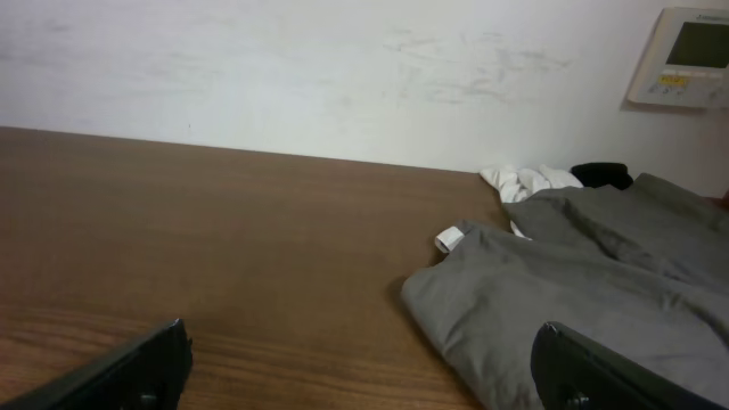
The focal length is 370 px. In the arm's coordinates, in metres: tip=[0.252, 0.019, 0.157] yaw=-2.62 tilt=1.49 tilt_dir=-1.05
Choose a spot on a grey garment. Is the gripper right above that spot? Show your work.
Grey garment: pixel (616, 273)
Where the gripper would land: below the picture
Gap right in the picture ≈ 0.236 m
Gap up in the picture ≈ 0.193 m
Picture right, in the arm's axes = (cos(yaw), sin(yaw)) = (cos(-2.62), sin(-2.62)) = (-0.867, -0.498)
Picture up, in the arm's axes = (-sin(yaw), cos(yaw)) = (0.498, -0.867)
Move = gap right × picture right + gap up × picture up = 0.236 × (-0.867, -0.498) + 0.193 × (0.498, -0.867) = (-0.108, -0.285) m
New position = tip + move = (0.252, 0.019) + (-0.108, -0.285) = (0.144, -0.266) m
Distance to move = √((-0.108)² + (-0.285)²) = 0.305 m
Lined up (within 0.02 m)? 0.305 ≥ 0.02, so no
